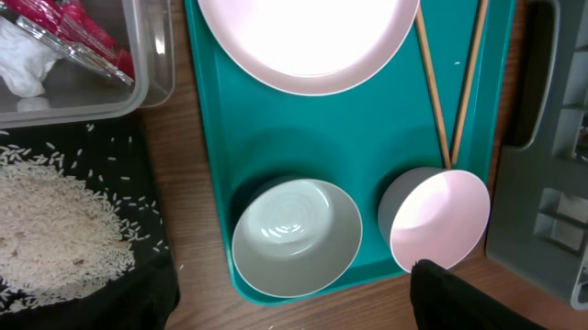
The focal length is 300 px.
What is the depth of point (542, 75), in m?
0.304
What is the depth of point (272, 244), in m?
0.310
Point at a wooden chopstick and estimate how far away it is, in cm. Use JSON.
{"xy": [480, 27], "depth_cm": 29.1}
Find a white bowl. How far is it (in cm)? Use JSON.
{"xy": [297, 237], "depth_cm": 31.6}
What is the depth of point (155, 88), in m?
0.235
